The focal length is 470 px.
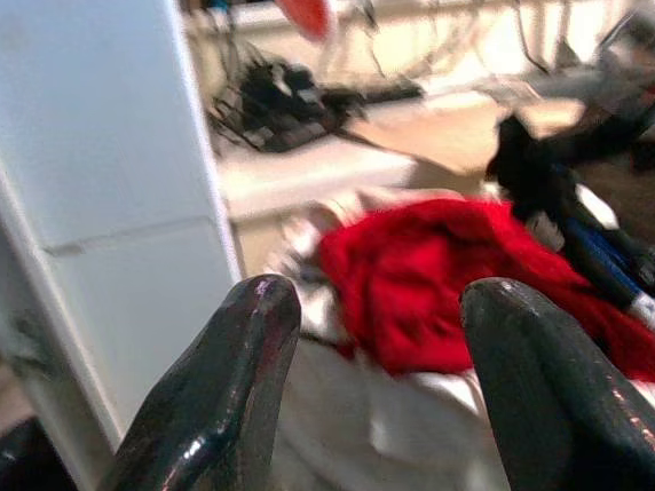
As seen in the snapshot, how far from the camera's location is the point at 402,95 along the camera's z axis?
3.071 feet

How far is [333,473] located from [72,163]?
0.314 m

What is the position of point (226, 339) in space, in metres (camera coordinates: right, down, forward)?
(-0.016, 0.015, 0.072)

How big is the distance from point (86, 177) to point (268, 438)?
329mm

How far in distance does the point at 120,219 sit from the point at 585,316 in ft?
1.211

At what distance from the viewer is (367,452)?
1.172ft

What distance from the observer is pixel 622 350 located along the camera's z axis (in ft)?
1.101

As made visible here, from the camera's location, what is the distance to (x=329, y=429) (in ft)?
1.210

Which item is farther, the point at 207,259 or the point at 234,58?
the point at 234,58

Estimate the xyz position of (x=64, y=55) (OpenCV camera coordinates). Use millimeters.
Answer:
(-174, -126, 312)

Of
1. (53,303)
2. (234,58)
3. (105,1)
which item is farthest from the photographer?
(234,58)

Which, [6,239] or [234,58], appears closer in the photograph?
[6,239]

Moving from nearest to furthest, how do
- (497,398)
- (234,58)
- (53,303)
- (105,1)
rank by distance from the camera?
1. (497,398)
2. (105,1)
3. (53,303)
4. (234,58)

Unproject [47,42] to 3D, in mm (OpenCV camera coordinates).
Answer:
(-182, -132, 306)

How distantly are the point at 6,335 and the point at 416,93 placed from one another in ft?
2.715

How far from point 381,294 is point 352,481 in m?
0.161

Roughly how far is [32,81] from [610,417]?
0.368 meters

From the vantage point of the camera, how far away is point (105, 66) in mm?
323

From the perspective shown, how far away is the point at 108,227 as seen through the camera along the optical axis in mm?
368

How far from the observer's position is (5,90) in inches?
12.16

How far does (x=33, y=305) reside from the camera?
36.8 cm

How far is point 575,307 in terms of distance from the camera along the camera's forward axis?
350 millimetres

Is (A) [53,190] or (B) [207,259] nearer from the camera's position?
(A) [53,190]
